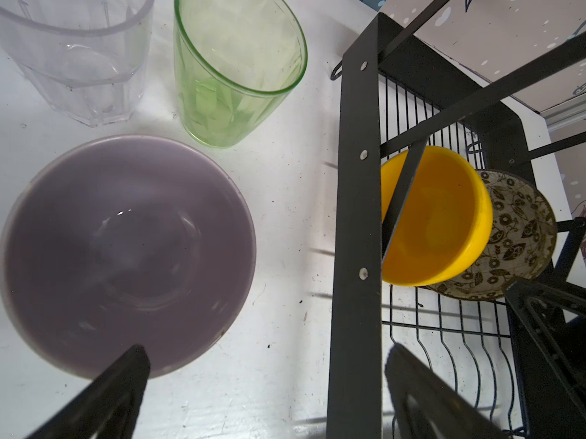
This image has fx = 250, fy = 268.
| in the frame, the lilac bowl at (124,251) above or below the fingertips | Above. |
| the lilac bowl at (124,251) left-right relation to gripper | Left. |
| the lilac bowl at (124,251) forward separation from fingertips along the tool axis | 8 cm. |
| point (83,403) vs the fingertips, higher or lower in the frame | Lower. |
